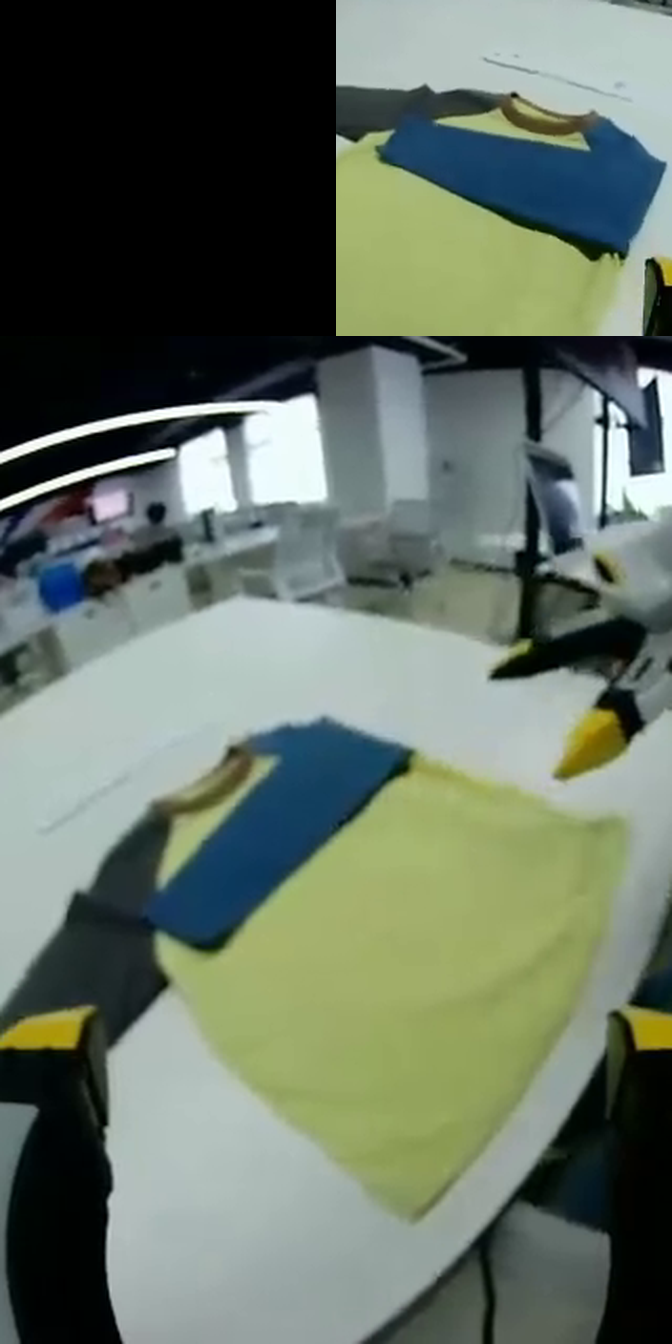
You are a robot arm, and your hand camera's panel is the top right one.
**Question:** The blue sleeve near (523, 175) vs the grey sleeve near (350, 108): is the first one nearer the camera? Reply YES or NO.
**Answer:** YES.

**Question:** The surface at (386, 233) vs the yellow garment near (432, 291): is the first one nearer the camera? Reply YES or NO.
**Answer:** NO.

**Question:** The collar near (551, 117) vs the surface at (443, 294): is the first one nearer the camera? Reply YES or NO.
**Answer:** NO.

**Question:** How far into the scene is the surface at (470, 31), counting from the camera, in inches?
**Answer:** 28.1 in.

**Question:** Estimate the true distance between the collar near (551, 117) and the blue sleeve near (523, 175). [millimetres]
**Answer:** 111 mm.

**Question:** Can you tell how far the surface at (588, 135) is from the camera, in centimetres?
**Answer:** 37.8 cm.

